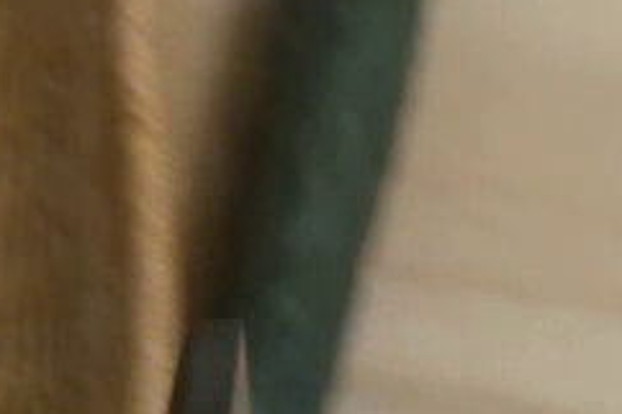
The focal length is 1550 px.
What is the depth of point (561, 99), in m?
0.39
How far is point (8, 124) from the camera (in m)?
0.37
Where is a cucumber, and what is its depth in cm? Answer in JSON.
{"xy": [343, 29], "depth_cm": 35.7}
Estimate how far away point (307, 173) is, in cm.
33.9
